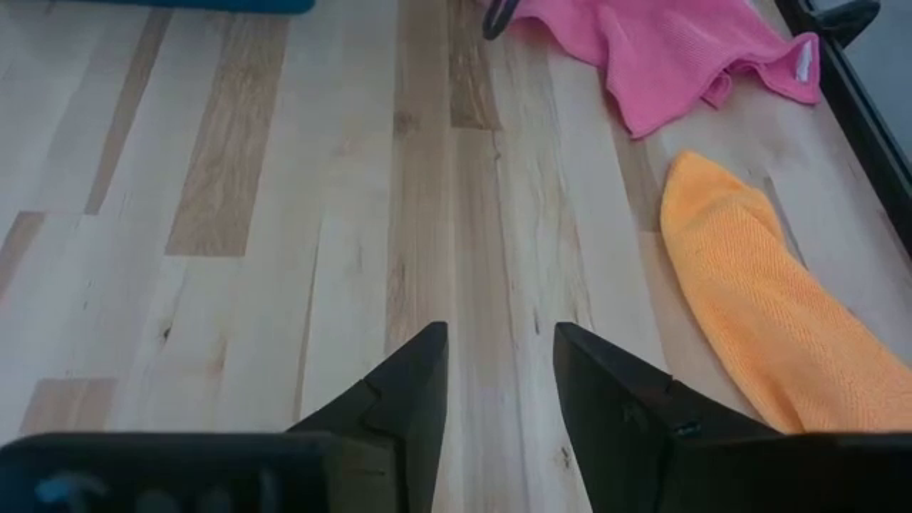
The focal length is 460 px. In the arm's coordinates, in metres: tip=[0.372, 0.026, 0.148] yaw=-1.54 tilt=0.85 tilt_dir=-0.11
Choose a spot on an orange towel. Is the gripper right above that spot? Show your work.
Orange towel: at (824, 382)
Going straight down, the gripper lands at: (432, 429)
Error right in the picture ≈ 0.214 m
Error up in the picture ≈ 0.022 m
Picture right, in the arm's axes = (cos(yaw), sin(yaw)) = (cos(-1.54), sin(-1.54)) = (0.031, -1.000)
Picture up, in the arm's axes = (-sin(yaw), cos(yaw)) = (1.000, 0.031)
Move = error right · picture right + error up · picture up = 0.214 · (0.031, -1.000) + 0.022 · (1.000, 0.031) = (0.029, -0.213) m
Target = tip + move = (0.372, 0.026) + (0.029, -0.213) = (0.401, -0.187) m
Length of the move = √(0.029² + (-0.213)²) = 0.215 m
Lined up (within 0.02 m)? 0.215 ≥ 0.02, so no
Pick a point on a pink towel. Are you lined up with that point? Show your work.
Pink towel: at (670, 47)
Going straight down, the gripper lands at: (432, 429)
Error right in the picture ≈ 0.202 m
Error up in the picture ≈ 0.321 m
Picture right, in the arm's axes = (cos(yaw), sin(yaw)) = (cos(-1.54), sin(-1.54)) = (0.031, -1.000)
Picture up, in the arm's axes = (-sin(yaw), cos(yaw)) = (1.000, 0.031)
Move = error right · picture right + error up · picture up = 0.202 · (0.031, -1.000) + 0.321 · (1.000, 0.031) = (0.327, -0.192) m
Target = tip + move = (0.372, 0.026) + (0.327, -0.192) = (0.699, -0.166) m
Length of the move = √(0.327² + (-0.192)²) = 0.379 m
Lined up (within 0.02 m)? 0.379 ≥ 0.02, so no
